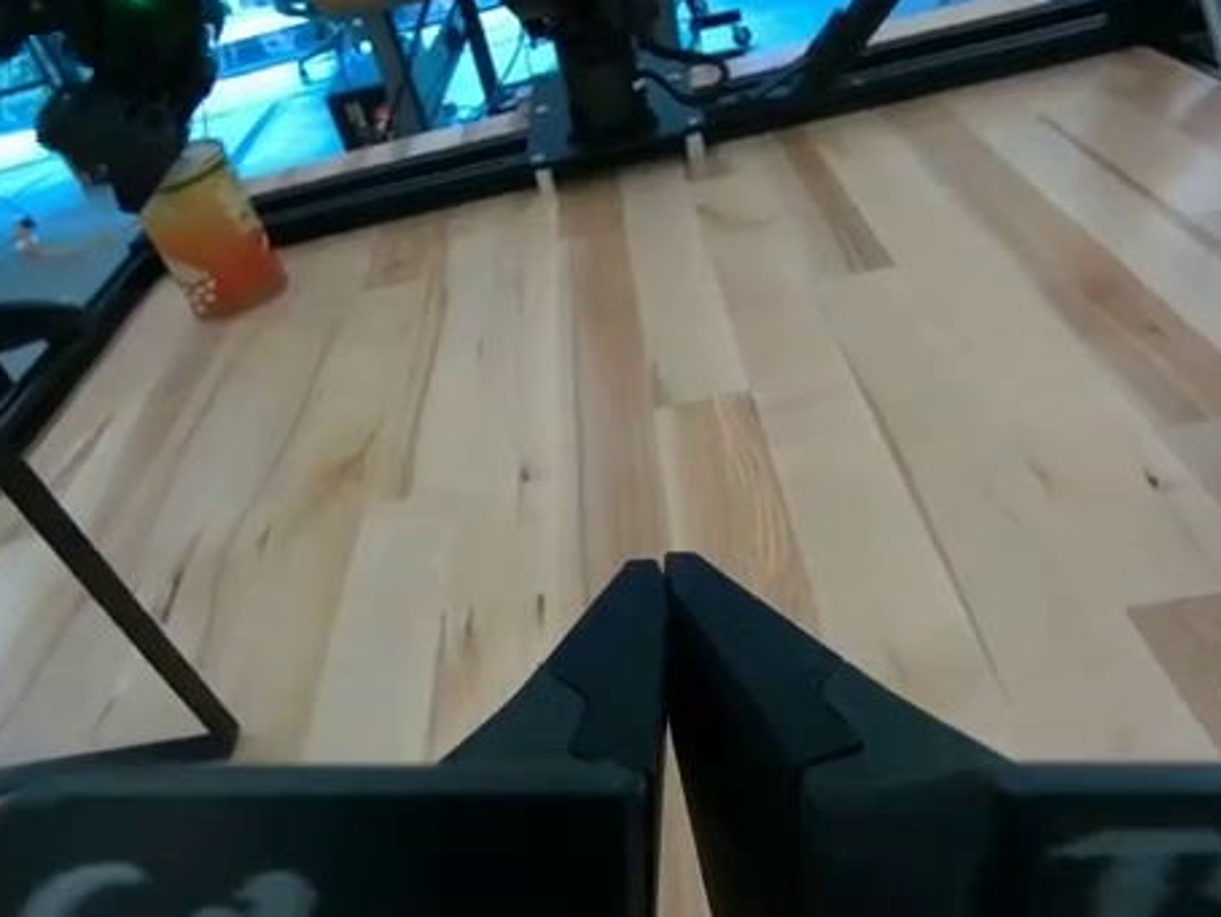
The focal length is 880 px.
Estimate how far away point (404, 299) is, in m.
0.537
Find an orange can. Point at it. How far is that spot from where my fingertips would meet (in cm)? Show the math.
Where the fingertips would meet: at (657, 594), depth ~ 11.0 cm
Orange can: at (211, 232), depth ~ 54.0 cm
Forward = object depth - fingertip depth = 54.0 - 11.0 = 43.0 cm
Right of the fingertips ~ -23.7 cm
Down from the fingertips ~ -15.0 cm
Straight-line distance = sqrt(forward**2 + right**2 + down**2) = sqrt(43.0**2 + (-23.7)**2 + (-15.0)**2) = 51.3 cm
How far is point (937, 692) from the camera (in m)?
0.253
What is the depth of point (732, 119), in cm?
61.3
